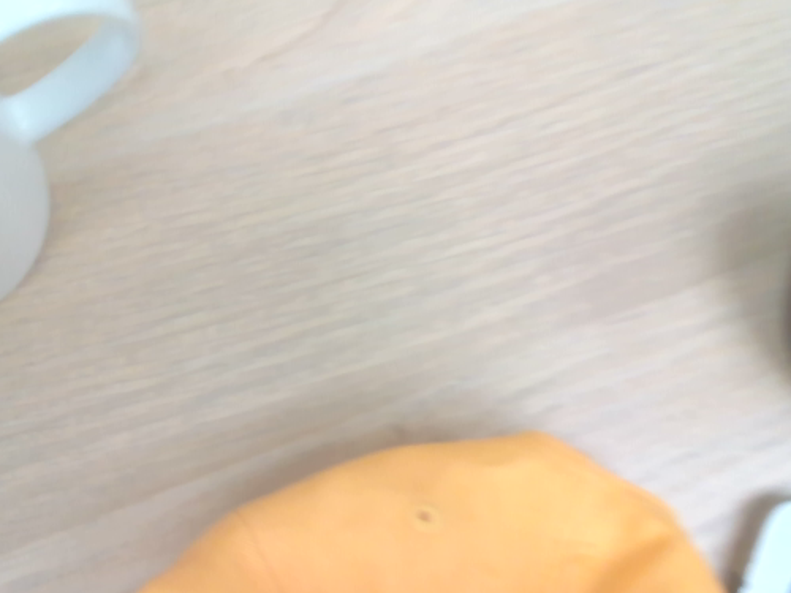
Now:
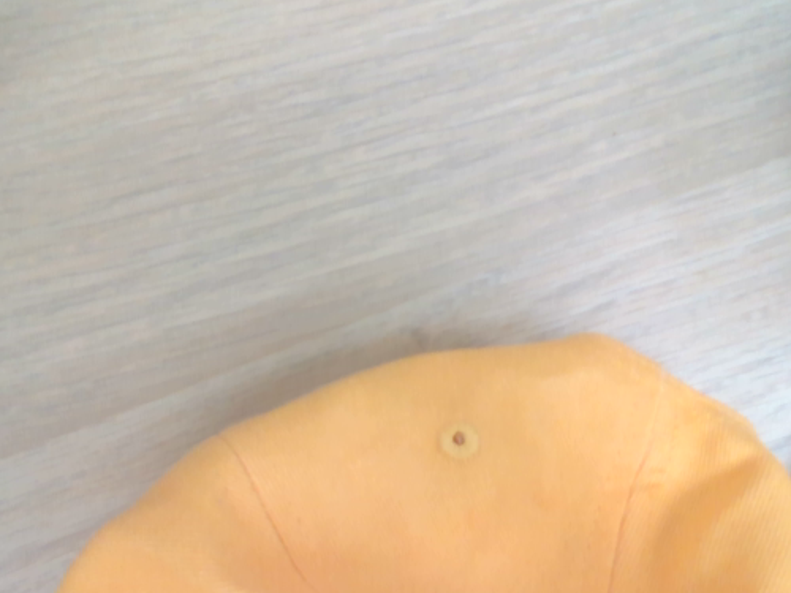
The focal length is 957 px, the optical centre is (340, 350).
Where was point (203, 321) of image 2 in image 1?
[224, 419]
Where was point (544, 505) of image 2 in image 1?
[487, 565]
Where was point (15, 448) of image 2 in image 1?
[72, 522]
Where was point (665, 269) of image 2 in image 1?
[601, 376]
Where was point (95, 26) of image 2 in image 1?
[144, 190]
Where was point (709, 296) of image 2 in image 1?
[639, 398]
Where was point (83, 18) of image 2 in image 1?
[134, 184]
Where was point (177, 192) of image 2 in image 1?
[205, 316]
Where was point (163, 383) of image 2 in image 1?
[192, 469]
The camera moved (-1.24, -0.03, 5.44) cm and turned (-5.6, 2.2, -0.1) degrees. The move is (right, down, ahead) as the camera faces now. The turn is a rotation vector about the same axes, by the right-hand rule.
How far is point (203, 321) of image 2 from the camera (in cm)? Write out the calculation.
Match in image 1: (224, 419)
Lens distortion: small
Without the rotation = (224, 419) rotated by (5.6, -2.2, 0.1) degrees = (187, 325)
Disparity in x = 187 - 203 = -16 px
Pixels from centre = 187 - 340 = -153 px
Depth = (focal length * move right - pixels from centre * move ahead) / disparity = (957 * (-1.24) - (-153) * 5.44) / (-16) = (-1186.68 - (-832.32)) / (-16) = -354.36 / (-16) = 22.1 cm
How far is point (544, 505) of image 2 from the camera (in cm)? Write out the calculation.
Match in image 1: (487, 565)
Lens distortion: small
Without the rotation = (487, 565) rotated by (5.6, -2.2, 0.1) degrees = (447, 468)
Disparity in x = 447 - 544 = -97 px
Pixels from centre = 447 - 340 = 107 px
Depth = (focal length * move right - pixels from centre * move ahead) / disparity = (957 * (-1.24) - 107 * 5.44) / (-97) = (-1186.68 - 582.08) / (-97) = -1768.76 / (-97) = 18.2 cm
